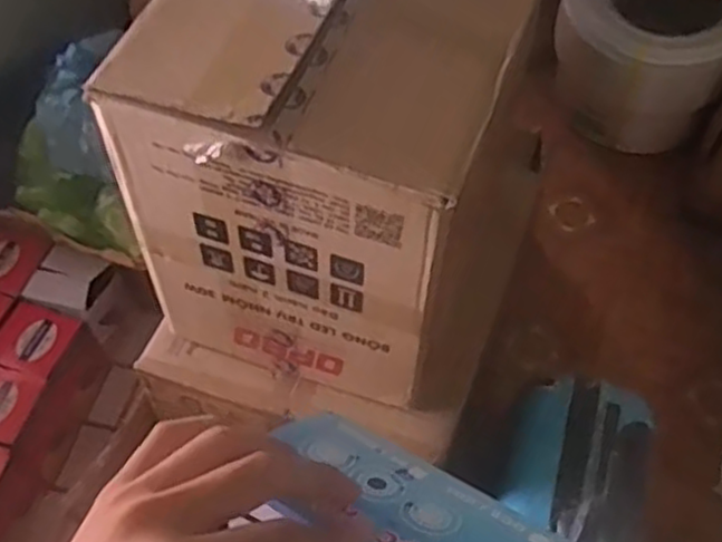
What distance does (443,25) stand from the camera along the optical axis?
78.4cm

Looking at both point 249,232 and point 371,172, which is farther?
point 249,232

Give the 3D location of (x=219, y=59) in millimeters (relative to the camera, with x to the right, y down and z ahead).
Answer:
(-120, -177, 729)

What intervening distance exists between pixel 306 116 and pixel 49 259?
89.8cm

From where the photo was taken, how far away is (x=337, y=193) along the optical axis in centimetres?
69.5

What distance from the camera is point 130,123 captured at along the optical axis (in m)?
0.727

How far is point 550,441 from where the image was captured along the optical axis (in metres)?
1.014

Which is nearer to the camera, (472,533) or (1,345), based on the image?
(472,533)

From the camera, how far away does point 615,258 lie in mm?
1906

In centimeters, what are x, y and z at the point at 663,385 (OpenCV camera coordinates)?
(66.8, 25.5, 167.6)

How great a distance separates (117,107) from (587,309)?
138.4 cm

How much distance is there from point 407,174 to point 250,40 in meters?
0.199

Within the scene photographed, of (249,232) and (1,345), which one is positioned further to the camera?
(1,345)

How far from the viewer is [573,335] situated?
5.998 feet

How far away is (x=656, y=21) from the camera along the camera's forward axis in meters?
2.015

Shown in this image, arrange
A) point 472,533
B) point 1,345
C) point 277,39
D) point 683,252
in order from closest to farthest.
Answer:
point 472,533 → point 277,39 → point 1,345 → point 683,252

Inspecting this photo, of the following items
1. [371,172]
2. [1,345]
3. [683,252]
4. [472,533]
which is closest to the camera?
[472,533]

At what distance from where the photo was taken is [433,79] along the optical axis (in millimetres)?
735

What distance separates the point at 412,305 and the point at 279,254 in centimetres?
14.1

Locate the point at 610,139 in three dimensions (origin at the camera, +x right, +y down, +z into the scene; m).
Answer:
(0.676, -0.338, 2.148)

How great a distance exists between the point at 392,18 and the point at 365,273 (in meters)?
0.239

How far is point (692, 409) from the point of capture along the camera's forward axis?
1626 mm

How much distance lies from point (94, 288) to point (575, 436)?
0.860 meters
